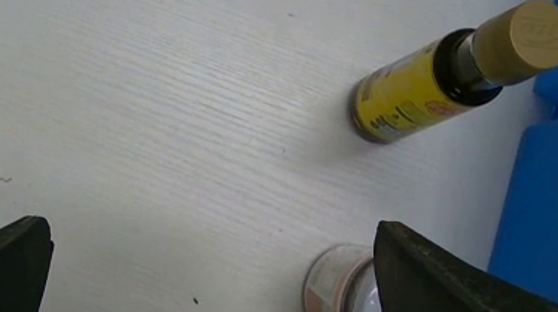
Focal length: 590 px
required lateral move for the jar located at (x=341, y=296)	right
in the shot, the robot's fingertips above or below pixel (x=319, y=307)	above
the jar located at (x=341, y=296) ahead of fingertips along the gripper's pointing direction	0.05m
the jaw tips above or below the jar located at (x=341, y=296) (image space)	above
